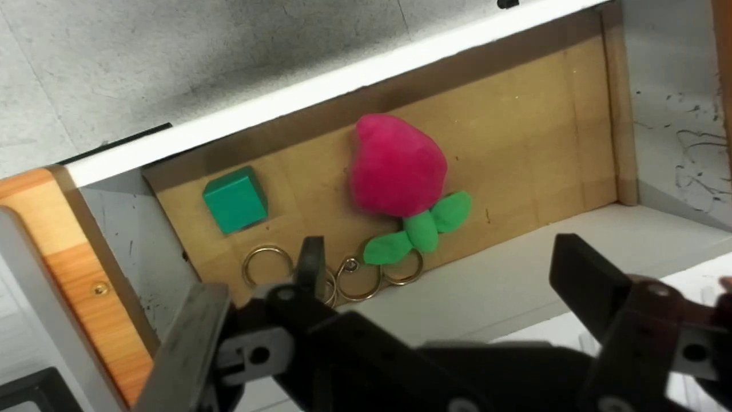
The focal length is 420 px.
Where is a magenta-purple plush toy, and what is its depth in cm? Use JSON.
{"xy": [400, 163], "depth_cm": 27.1}
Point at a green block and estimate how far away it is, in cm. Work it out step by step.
Location: (235, 198)
Opposite edges: (210, 212), (262, 189)
Size in the image = √((262 - 210)² + (212 - 189)²) = 57 px
Actual size ≈ 3.5 cm
Distance = focal length × actual size / size in the image = 420 × 3.5 / 57 = 25.8 cm
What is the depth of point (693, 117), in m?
0.25
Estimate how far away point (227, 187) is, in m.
0.27
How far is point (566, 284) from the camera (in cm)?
15.2
